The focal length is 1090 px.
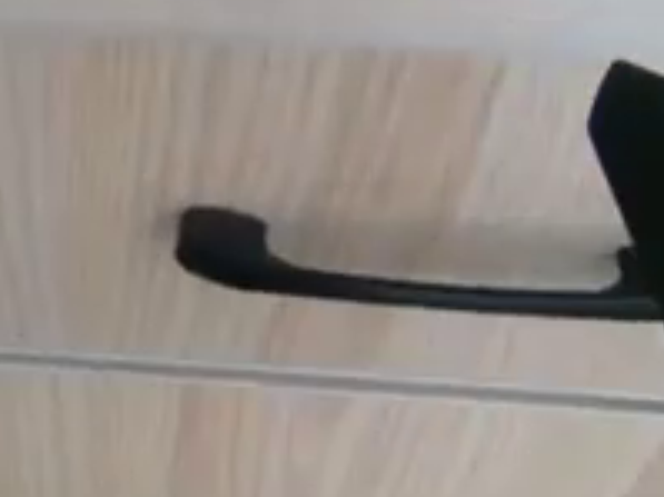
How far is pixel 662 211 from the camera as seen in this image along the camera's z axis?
122mm

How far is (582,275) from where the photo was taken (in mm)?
315

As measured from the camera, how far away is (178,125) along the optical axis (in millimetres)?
254

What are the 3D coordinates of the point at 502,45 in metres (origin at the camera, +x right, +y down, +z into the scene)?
(0.034, -0.042, 0.237)

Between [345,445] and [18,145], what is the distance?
7.00 inches

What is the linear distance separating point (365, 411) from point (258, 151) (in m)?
0.131

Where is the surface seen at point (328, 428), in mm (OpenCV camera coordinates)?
(-3, 59, 378)

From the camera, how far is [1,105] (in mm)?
242

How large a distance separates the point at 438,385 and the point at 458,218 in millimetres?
85

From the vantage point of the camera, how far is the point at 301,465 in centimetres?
39.7

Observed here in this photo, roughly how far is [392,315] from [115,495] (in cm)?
14.8

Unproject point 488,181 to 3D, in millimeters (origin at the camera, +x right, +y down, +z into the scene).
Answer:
(36, -17, 280)

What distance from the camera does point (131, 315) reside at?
31.6 centimetres

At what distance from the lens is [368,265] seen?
304 millimetres

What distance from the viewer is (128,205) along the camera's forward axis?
0.276 metres

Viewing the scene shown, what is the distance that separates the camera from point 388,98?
25.2 centimetres
